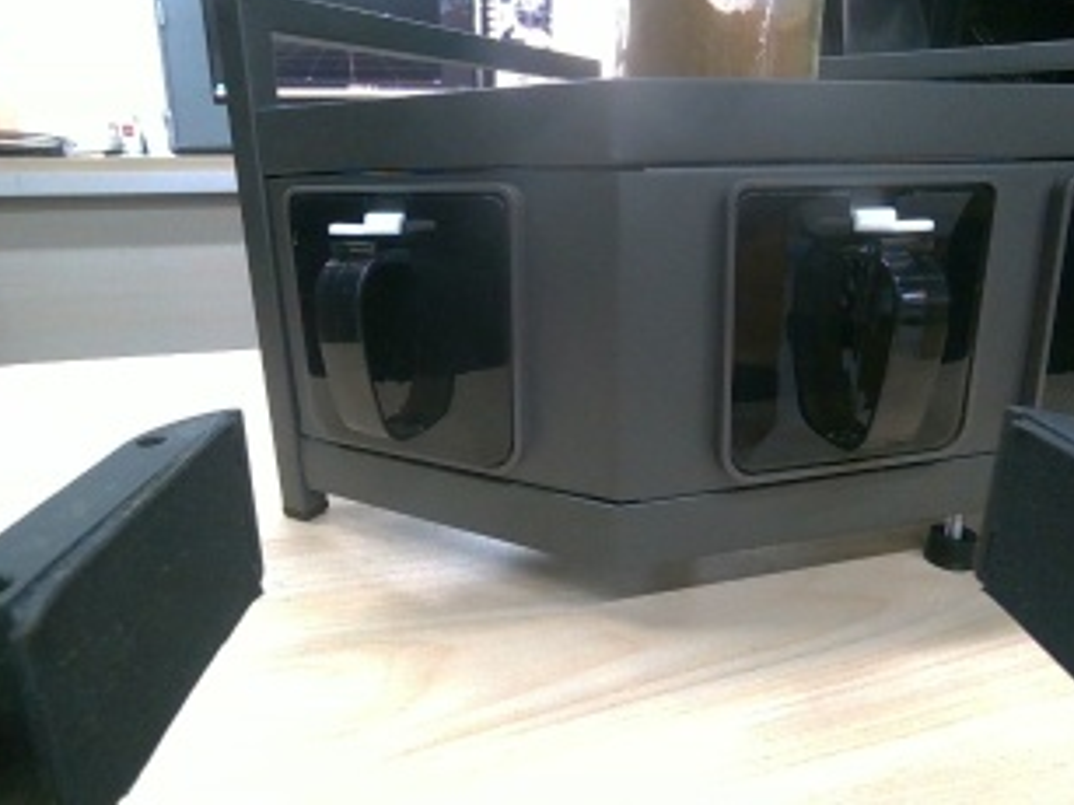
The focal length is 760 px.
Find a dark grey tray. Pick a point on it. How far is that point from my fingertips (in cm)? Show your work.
Where the fingertips would meet: at (606, 437), depth: about 11.4 cm
Dark grey tray: at (641, 369), depth: about 19.8 cm
Ahead = object depth - fingertip depth = 19.8 - 11.4 = 8.4 cm
Right of the fingertips: about 1.6 cm
Down from the fingertips: about -1.2 cm
Distance = sqrt(ahead^2 + right^2 + down^2) = sqrt(8.4^2 + 1.6^2 + (-1.2)^2) = 8.6 cm
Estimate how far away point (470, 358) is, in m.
0.215
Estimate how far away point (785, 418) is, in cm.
21.3
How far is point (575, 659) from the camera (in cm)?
19.8
